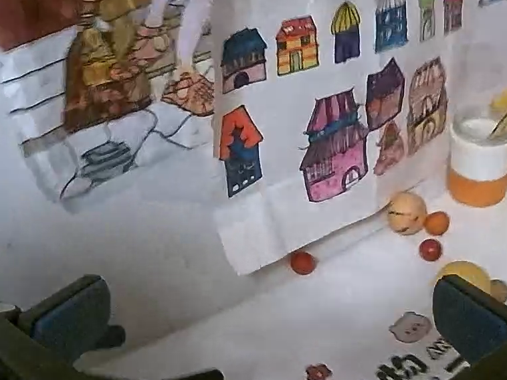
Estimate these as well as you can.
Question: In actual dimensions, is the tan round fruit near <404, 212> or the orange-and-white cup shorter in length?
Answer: the tan round fruit

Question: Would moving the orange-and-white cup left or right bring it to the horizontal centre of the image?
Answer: left

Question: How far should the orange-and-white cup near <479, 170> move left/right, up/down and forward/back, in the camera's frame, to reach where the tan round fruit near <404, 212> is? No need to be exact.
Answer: 10 centimetres left; 5 centimetres down; 2 centimetres back

